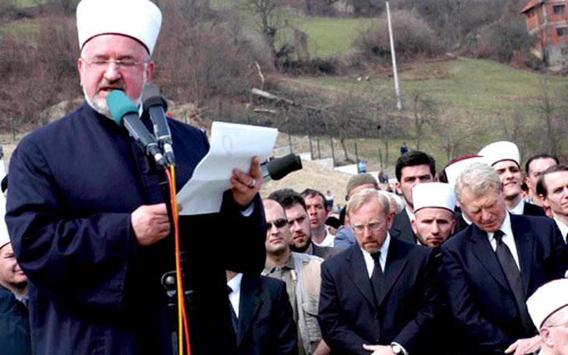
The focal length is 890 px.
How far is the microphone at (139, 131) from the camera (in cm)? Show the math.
Opposite edges: (110, 92), (174, 160)
Actual size across the view ≈ 33.7 cm
Apparent size = √((174 - 110)² + (160 - 92)²) = 93 px
Depth = focal length · actual size / apparent size = 890 · 33.7 / 93 = 322.5 cm
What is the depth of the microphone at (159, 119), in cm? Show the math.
Opposite edges: (156, 85), (167, 163)
Actual size across the view ≈ 29.7 cm
Apparent size = √((167 - 156)² + (163 - 85)²) = 79 px
Depth = focal length · actual size / apparent size = 890 · 29.7 / 79 = 334.6 cm
